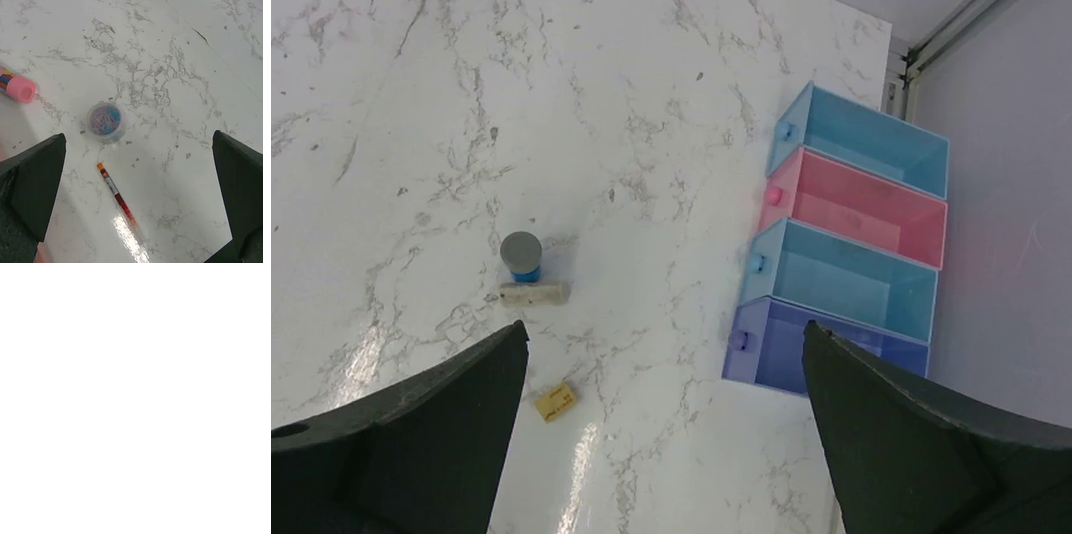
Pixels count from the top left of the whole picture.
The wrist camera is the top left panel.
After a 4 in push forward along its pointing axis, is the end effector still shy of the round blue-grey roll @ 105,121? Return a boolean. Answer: true
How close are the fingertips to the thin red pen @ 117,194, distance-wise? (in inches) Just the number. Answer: 11.7
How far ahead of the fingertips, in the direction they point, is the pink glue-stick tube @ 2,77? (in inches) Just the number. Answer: 10.0
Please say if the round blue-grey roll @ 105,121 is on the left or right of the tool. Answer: left
